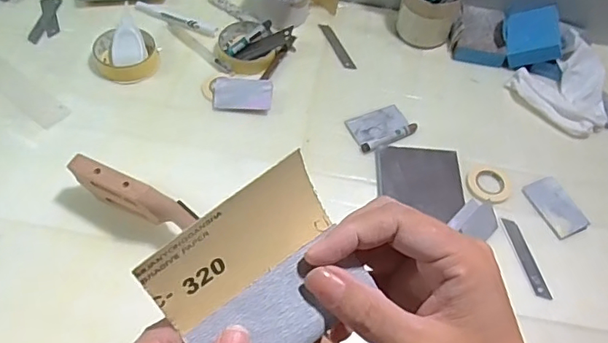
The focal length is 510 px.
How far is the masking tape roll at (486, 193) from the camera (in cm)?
60.7
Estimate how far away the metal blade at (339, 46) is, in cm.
72.5
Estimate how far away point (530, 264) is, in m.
0.566
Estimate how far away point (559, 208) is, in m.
0.590
